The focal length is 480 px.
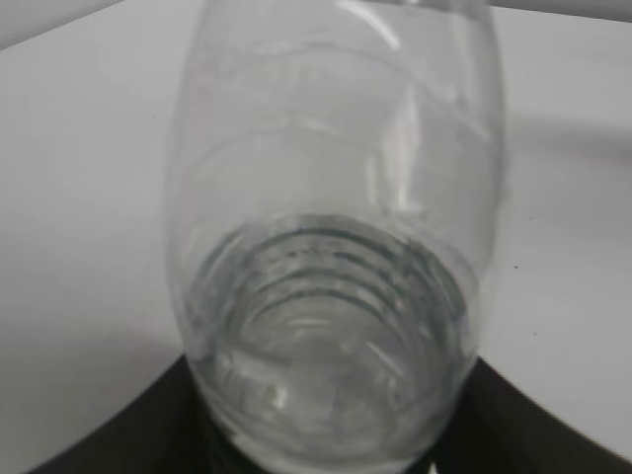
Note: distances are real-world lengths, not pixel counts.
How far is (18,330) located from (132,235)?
0.067 meters

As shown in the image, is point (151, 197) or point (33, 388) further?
point (151, 197)

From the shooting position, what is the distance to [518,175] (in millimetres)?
294

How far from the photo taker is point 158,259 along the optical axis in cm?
23.7

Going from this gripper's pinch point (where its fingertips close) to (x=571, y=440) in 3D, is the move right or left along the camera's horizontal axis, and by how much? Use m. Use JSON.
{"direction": "right", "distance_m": 0.035}

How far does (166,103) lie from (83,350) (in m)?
0.225

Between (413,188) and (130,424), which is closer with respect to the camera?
(130,424)

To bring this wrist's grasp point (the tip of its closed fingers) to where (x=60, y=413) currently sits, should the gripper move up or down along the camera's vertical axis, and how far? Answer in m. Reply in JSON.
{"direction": "down", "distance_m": 0.033}

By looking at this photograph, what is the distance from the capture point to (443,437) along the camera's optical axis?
4.00 inches

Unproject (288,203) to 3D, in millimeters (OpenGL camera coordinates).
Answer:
(-16, 10, -286)

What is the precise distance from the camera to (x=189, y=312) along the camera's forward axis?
0.695ft

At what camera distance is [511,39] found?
1.560ft

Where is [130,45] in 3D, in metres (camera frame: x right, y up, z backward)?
(-0.173, 0.164, -0.458)

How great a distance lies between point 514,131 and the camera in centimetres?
33.6

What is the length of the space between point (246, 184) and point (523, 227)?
0.523 ft

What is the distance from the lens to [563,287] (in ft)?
0.727

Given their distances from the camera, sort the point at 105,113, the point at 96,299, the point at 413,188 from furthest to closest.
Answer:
1. the point at 105,113
2. the point at 413,188
3. the point at 96,299

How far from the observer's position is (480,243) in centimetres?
25.4

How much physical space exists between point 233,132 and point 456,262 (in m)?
0.182

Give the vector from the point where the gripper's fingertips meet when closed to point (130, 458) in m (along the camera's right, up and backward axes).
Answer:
(-0.029, 0.002, 0.051)

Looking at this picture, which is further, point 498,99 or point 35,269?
point 498,99

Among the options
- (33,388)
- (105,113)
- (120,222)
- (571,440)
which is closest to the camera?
(571,440)

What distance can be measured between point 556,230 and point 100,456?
0.793 ft

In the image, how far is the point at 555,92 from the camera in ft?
1.261

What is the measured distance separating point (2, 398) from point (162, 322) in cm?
6.0

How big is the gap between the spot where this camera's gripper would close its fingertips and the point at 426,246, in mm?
150

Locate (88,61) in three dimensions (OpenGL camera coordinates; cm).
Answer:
(-19.8, 13.8, -42.6)
